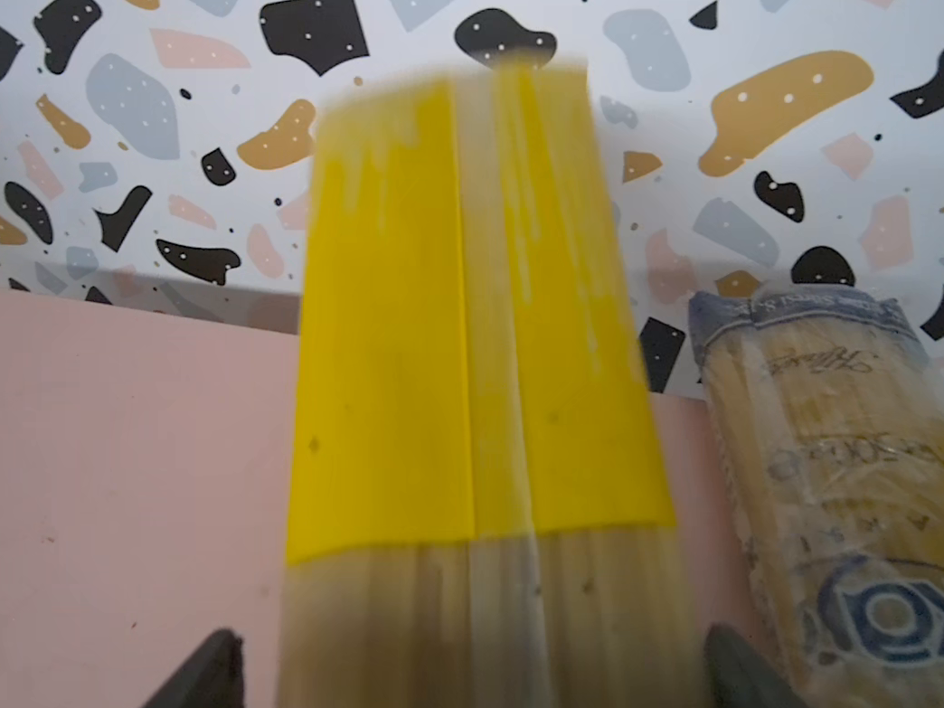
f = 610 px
[request] Suppose the picture is spun 180°: on which side of the yellow-ended pack at 464,355 does the dark-blue-ended pack at 866,489 land, right or left?
[reply] left
[request] If the dark-blue-ended pack at 866,489 were pushed directly away from the yellow-ended pack at 464,355, would it move to the right or left in the image?
[reply] right
[request] If you scatter-plot the objects' pixel coordinates on matplotlib's default y-up axes without inverting them, which of the yellow-ended pack at 464,355 or the dark-blue-ended pack at 866,489 is plotted lower?
[reply] the yellow-ended pack
